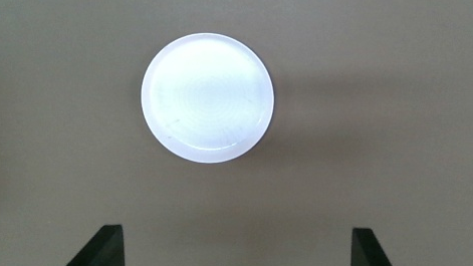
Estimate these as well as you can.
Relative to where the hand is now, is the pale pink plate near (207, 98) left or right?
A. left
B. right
A
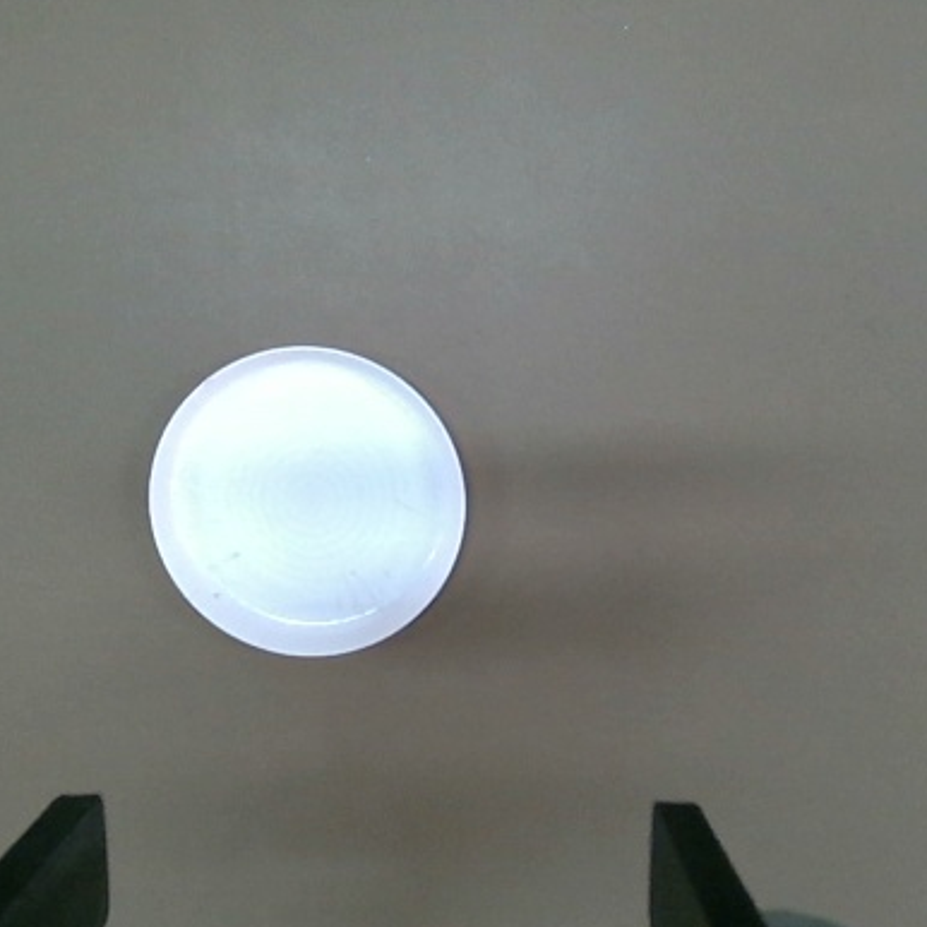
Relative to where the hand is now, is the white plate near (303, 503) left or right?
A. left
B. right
A
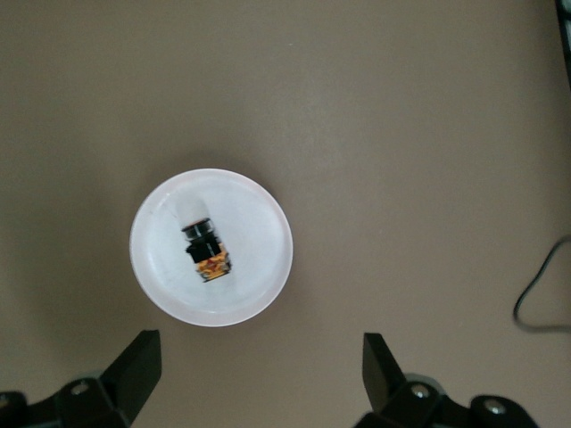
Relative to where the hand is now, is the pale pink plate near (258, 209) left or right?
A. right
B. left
B
